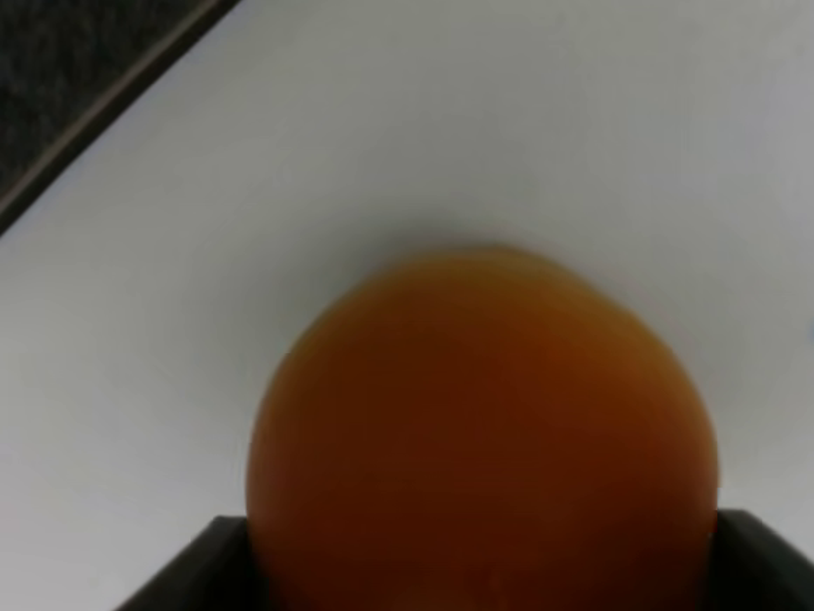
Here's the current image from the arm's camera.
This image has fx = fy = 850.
1. Vertical offset of the fruit at (484, 458) w.r.t. gripper axis, gripper frame. No need to be exact. Write numbers in words.
Three centimetres up.
